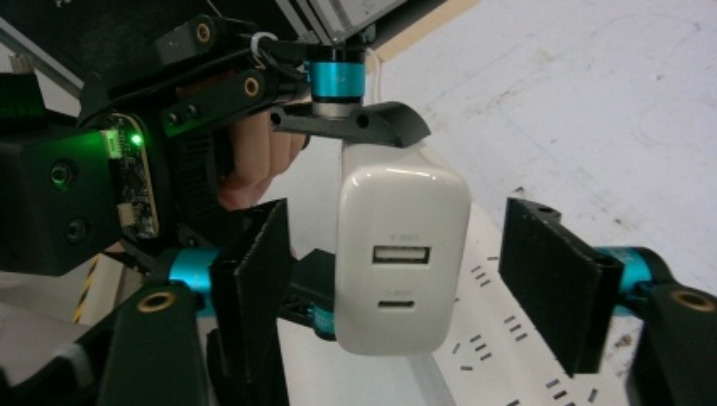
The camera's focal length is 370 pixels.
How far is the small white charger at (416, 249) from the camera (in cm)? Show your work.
Actual size: about 3.0 cm
Edges: (337, 246), (462, 251)
Size in pixels = sqrt((462 - 337)^2 + (251 - 246)^2) = 125 px
Depth = focal length * actual size / size in pixels = 370 * 3.0 / 125 = 8.9 cm
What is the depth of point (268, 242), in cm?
8.2
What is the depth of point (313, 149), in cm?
49.0
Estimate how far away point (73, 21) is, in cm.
153.7
